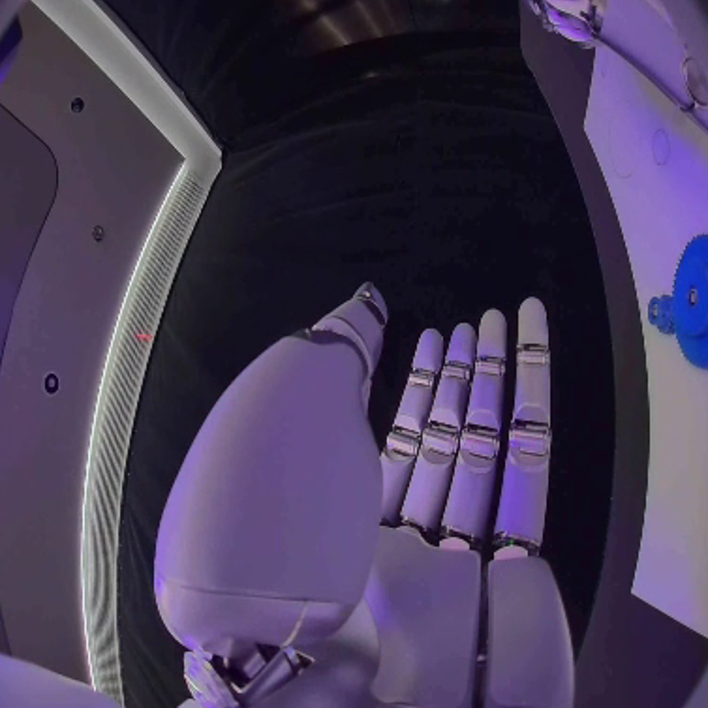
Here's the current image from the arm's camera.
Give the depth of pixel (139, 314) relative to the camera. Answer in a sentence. Measured from the camera, pixel (139, 314) is 1007mm away.
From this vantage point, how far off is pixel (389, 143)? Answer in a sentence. The range from the camera to pixel (389, 143) is 875mm.
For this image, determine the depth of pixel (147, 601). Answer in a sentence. From the viewpoint of this photo, pixel (147, 601) is 596mm away.
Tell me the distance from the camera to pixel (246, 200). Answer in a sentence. The image puts pixel (246, 200) at a depth of 1128mm.
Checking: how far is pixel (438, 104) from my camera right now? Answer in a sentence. Pixel (438, 104) lies at roughly 867mm from the camera.
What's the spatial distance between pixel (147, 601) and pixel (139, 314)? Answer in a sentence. A straight line from pixel (147, 601) to pixel (139, 314) would be 1060mm long.
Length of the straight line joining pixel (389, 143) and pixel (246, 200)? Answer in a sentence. The distance separating pixel (389, 143) and pixel (246, 200) is roughly 713mm.
